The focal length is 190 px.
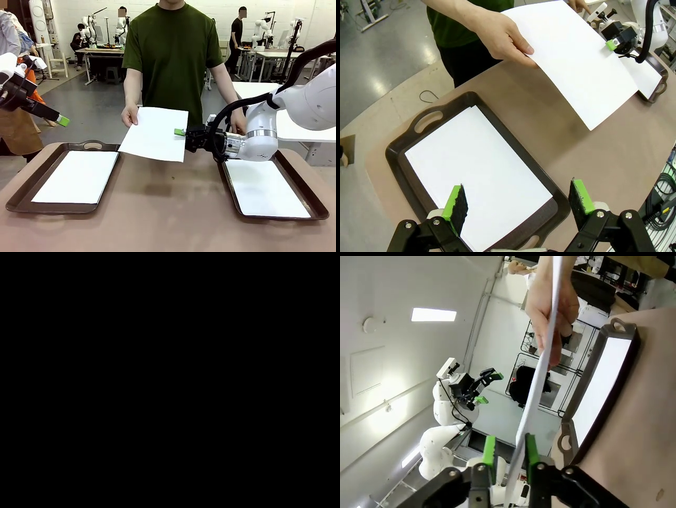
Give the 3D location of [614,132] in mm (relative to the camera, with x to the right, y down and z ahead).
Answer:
(306, 12, 485)

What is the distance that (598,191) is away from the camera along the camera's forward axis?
419 mm

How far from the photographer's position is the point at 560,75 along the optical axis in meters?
0.324

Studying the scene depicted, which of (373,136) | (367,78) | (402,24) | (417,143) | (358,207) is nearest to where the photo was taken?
(417,143)

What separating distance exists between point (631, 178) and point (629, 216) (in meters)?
0.445

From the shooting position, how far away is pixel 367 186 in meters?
1.163

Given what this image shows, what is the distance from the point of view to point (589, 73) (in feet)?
1.115

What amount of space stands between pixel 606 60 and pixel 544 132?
9.12 inches

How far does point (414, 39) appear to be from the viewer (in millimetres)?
1767

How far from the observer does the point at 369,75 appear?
156.7 cm

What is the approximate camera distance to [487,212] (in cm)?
38.7

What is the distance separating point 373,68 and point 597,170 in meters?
2.169

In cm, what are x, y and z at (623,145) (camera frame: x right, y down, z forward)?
(32.9, 4.9, 47.0)

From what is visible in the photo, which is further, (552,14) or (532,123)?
(532,123)

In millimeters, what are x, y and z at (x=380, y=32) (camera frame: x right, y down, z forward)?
(-1645, -1247, 1841)

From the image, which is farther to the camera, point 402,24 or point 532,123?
point 402,24

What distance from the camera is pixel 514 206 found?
396mm

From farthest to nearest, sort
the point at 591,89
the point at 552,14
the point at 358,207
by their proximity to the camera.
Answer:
1. the point at 358,207
2. the point at 552,14
3. the point at 591,89

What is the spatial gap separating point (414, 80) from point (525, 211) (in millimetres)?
1592

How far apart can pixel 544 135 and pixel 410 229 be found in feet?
1.368

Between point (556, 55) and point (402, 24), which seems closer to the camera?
point (556, 55)

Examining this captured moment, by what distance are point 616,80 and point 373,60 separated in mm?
2255

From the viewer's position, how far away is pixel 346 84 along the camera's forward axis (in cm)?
152.4
